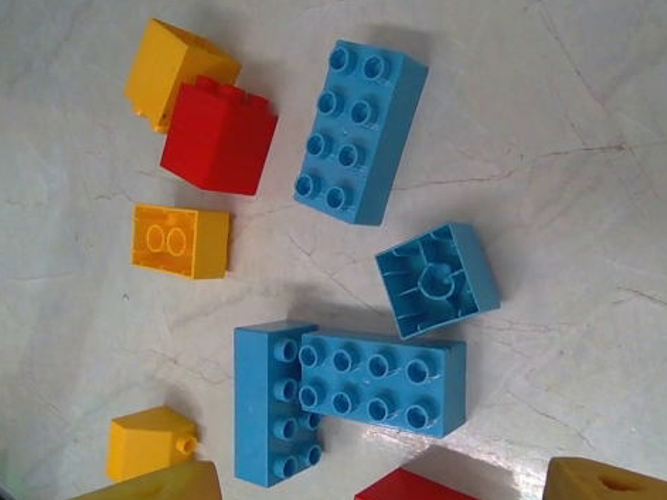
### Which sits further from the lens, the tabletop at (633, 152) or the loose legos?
My answer is the loose legos.

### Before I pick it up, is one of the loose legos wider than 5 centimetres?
no

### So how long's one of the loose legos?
It measures roughly 6.3 centimetres.

